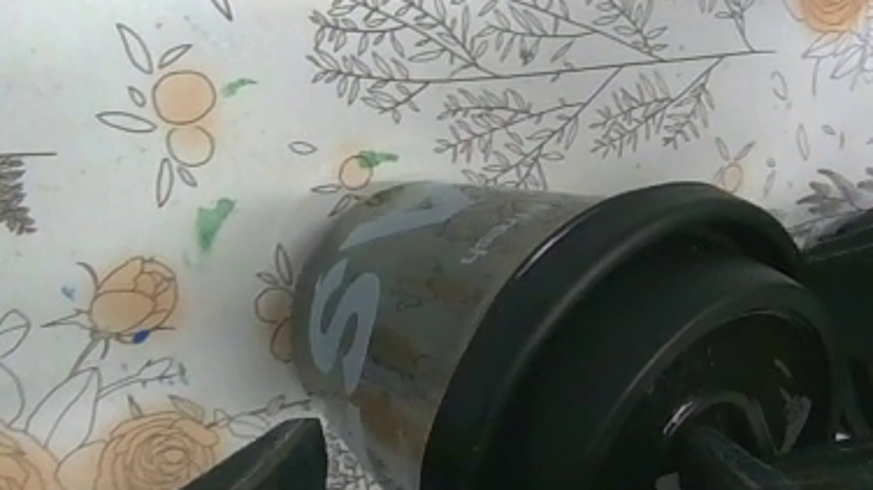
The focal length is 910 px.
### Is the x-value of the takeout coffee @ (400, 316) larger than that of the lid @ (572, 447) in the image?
no

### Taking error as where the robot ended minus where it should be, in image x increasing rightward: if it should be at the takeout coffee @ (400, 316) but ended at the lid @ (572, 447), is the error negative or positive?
positive

